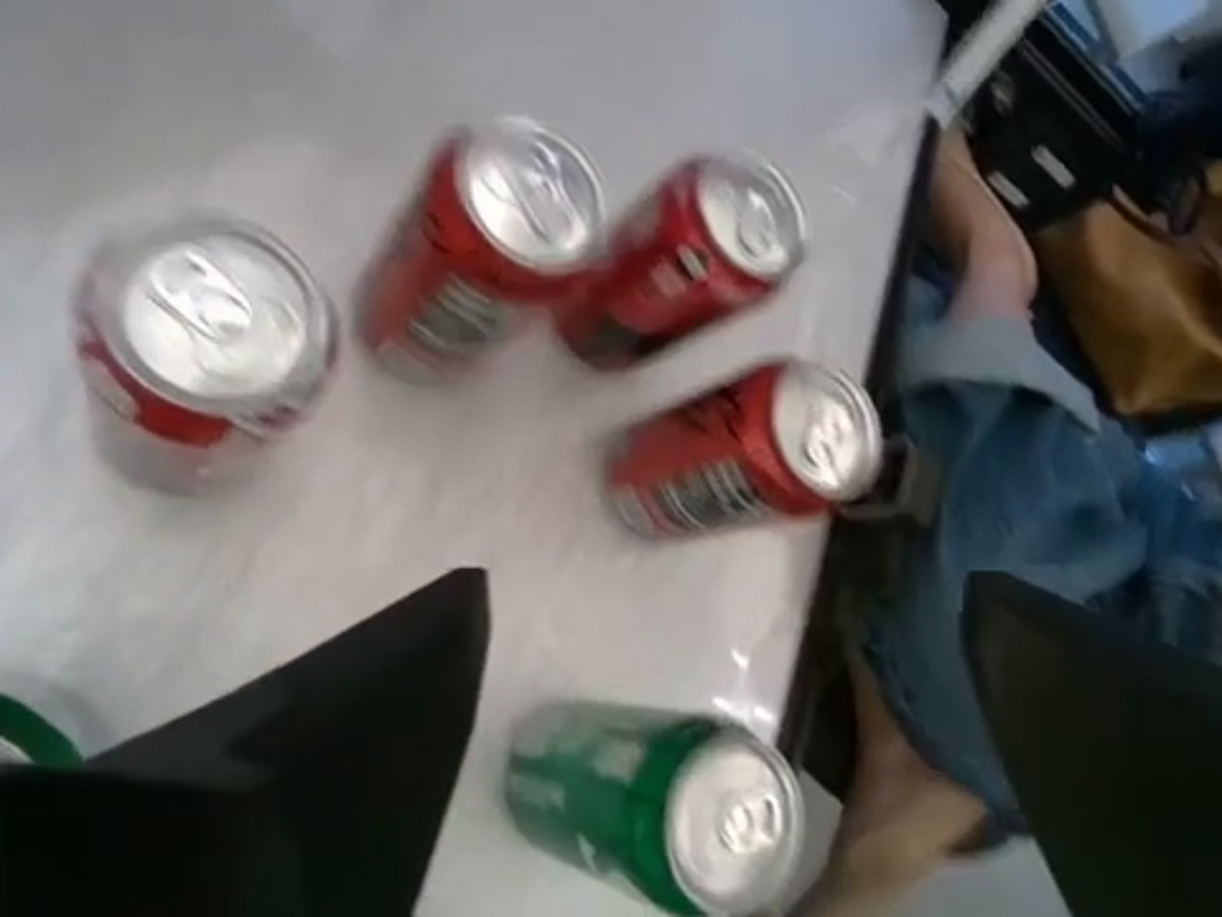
Operator: Which would be the incorrect pick if the instruction was 'take the one on the right in this view', the silver-and-red can @ <204, 319> or the red aluminium cola can @ <482, 258>?
[A] the red aluminium cola can
[B] the silver-and-red can
Robot: [B]
Operator: Moving your eyes downward from the top of the picture, which do you hit first: the red aluminium cola can @ <482, 258> or the green can @ <653, 793>?
[A] the red aluminium cola can
[B] the green can
Robot: [A]
Operator: Excluding the object nearer the left edge of the view, which one remains, the silver-and-red can @ <204, 319> or the green can @ <653, 793>?
[A] the silver-and-red can
[B] the green can
Robot: [B]
Operator: Suppose the image is mirrored top-to-bottom; is the red aluminium cola can @ <482, 258> then positioned higher in it than the green can @ <653, 793>?
[A] no
[B] yes
Robot: [A]
